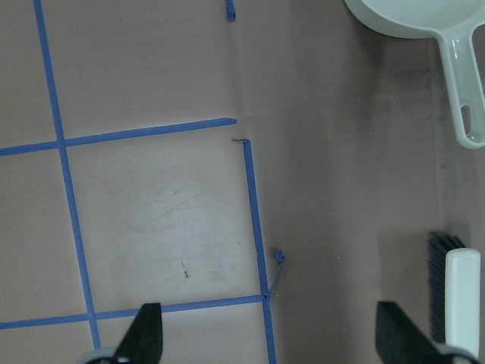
The forward distance from the fingertips along the approach axis to the white dustpan at (447,20) is 29.9 cm.
You point straight at the white dustpan at (447,20) after moving 23.5 cm to the right and 22.5 cm up.
